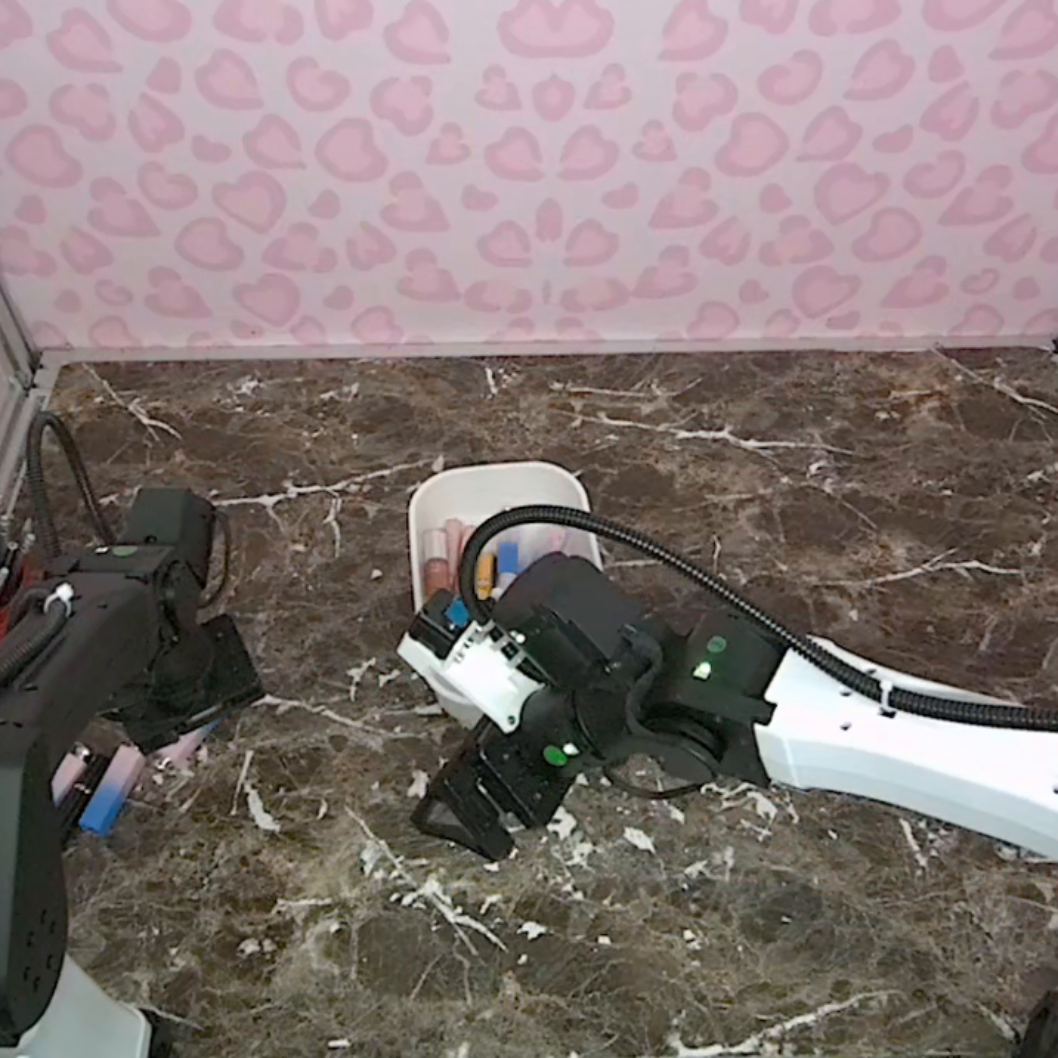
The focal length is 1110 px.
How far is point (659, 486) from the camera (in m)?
1.124
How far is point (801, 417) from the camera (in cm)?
118.4
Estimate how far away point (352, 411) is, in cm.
119.1
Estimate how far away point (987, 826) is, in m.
0.504
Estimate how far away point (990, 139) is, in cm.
107.9
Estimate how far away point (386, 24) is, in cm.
99.0
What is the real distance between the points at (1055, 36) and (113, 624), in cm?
94.0
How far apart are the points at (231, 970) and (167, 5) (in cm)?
79.8
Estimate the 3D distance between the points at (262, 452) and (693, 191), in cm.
52.1
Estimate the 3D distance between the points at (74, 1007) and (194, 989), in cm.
28.0
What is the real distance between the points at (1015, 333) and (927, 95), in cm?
35.7
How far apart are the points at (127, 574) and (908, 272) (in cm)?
90.6
